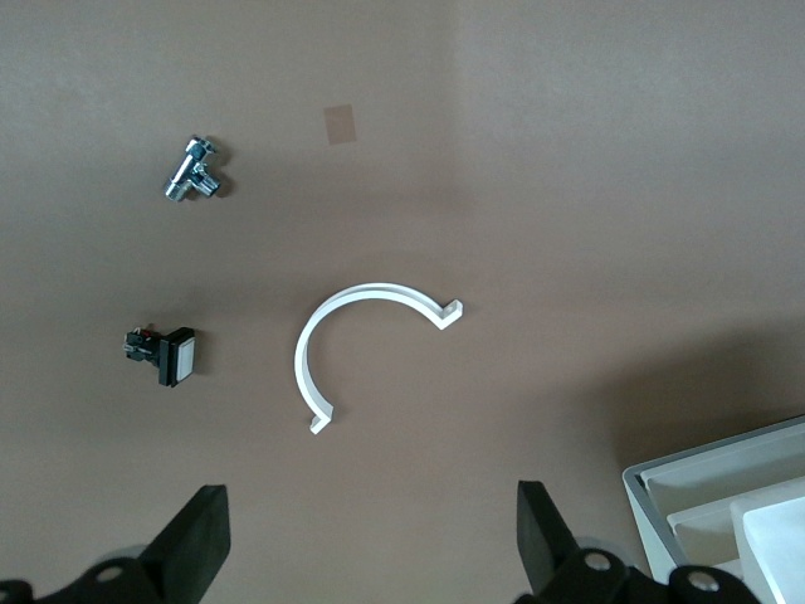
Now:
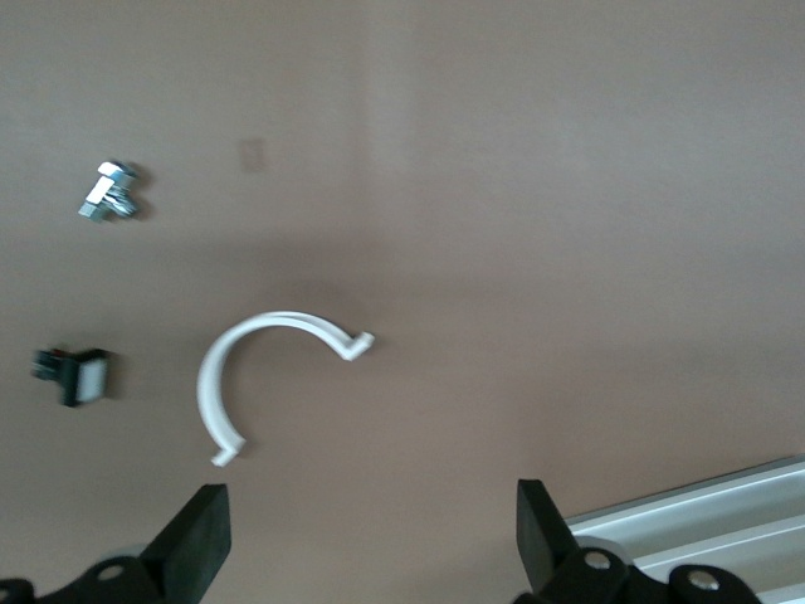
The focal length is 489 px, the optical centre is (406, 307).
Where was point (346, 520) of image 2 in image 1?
[434, 474]
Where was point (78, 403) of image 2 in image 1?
[176, 382]
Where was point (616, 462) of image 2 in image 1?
[693, 410]
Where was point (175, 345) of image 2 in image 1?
[264, 320]
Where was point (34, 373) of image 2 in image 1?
[126, 354]
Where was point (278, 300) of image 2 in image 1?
[368, 271]
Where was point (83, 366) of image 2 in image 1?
[179, 347]
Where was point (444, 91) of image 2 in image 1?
[543, 45]
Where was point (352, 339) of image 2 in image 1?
[443, 308]
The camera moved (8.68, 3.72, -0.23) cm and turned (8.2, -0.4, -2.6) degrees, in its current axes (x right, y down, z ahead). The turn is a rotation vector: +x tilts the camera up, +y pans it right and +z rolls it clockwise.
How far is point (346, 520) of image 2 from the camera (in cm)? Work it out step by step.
Match in image 1: (434, 474)
Lens distortion: small
Corrected for the turn = (434, 474) rotated by (-8.2, 0.4, 2.6) degrees = (430, 558)
Parallax in x = 430 - 346 = 84 px
Pixels from centre = 430 - 406 = 24 px
Depth = (focal length · move right - pixels from centre · move ahead) / parallax = (489 · 8.68 - 24 · (-0.23)) / 84 = (4244.52 - (-5.52)) / 84 = 4250.04 / 84 = 50.6 cm
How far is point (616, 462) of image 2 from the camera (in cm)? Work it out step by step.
Match in image 1: (693, 410)
Lens distortion: small
Corrected for the turn = (693, 410) rotated by (-8.2, 0.4, 2.6) degrees = (704, 500)
Parallax in x = 704 - 616 = 88 px
Pixels from centre = 704 - 406 = 298 px
Depth = (focal length · move right - pixels from centre · move ahead) / parallax = (489 · 8.68 - 298 · (-0.23)) / 88 = (4244.52 - (-68.54)) / 88 = 4313.06 / 88 = 49.0 cm
